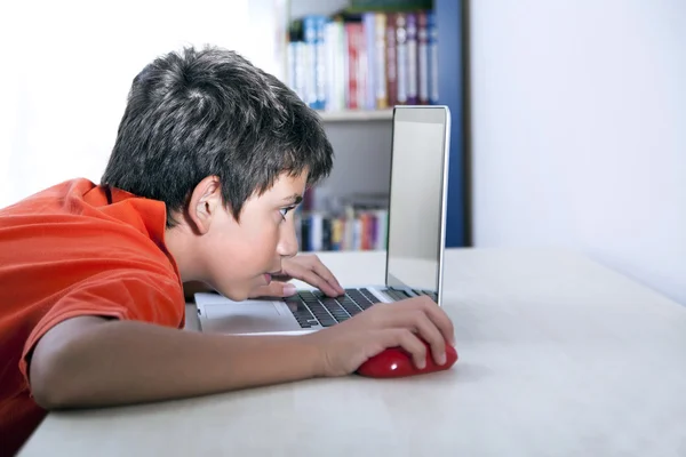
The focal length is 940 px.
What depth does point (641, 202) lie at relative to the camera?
1361 mm

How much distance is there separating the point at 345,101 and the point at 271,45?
0.32 meters

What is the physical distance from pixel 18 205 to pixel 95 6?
1712 mm

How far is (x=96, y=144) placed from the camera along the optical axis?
2705 mm

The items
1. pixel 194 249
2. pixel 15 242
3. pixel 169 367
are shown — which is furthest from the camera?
pixel 194 249

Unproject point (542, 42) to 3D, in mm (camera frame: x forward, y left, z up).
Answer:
(1898, -405, 377)

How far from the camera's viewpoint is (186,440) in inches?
26.4

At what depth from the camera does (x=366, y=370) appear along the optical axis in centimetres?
83

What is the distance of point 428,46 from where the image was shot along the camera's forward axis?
8.49 ft

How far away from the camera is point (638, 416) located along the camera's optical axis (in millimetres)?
732

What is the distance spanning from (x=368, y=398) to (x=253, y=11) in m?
2.13

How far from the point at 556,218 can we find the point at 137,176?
0.93 meters

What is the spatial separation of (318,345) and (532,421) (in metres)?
0.21

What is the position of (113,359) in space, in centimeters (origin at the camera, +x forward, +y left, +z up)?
(73, 18, -10)

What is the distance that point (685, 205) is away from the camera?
1.21 m

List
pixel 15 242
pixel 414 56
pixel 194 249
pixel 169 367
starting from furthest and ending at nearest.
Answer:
pixel 414 56 > pixel 194 249 > pixel 15 242 > pixel 169 367

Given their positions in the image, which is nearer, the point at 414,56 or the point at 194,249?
the point at 194,249

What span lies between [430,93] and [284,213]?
154 cm

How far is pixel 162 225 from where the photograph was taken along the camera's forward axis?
1027 mm

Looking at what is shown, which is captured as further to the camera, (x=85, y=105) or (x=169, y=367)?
(x=85, y=105)

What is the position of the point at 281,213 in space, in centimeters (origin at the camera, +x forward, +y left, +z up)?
(113, 7, 2)

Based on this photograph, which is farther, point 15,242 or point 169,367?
point 15,242

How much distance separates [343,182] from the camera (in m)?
2.88
